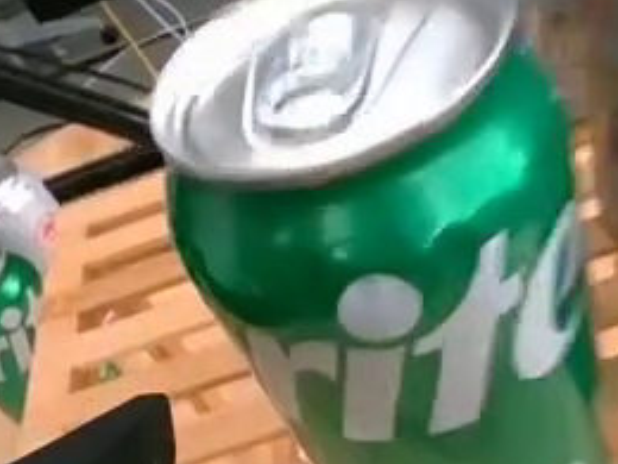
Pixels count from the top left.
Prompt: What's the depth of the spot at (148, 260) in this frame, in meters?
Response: 0.301 m

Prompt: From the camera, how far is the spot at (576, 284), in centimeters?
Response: 12.1 cm

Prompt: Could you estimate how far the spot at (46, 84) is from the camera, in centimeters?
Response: 56.1 cm

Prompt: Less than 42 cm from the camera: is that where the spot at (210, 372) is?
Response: yes

